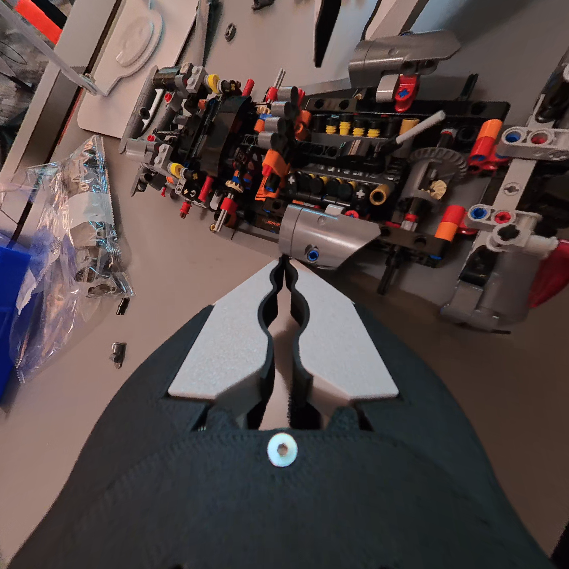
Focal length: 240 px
Question: Check whether pixel 205,246 lies at a greater depth than pixel 560,241.
Answer: Yes

Question: How far from the camera would you say pixel 521,226 is? Roughly is fine.
Answer: 9 centimeters

Question: the depth at pixel 26,89? Roughly is fine.
Answer: 266 centimeters

Question: For this photo, is pixel 236,155 or pixel 31,169 closer to the camera?
Answer: Pixel 236,155

Question: Now find how far pixel 560,241 is from pixel 236,155. Roughly is fine.
Answer: 15 centimeters

Question: In the actual world, pixel 26,89 is how far from pixel 521,226? Roughly is fine.
Answer: 447 centimeters

Question: How far are pixel 31,169 and pixel 205,246 from each other? Roughly is fine.
Answer: 25 centimeters

Question: For this image, determine the depth of pixel 128,262. Roughly is fine.
Answer: 24 centimeters

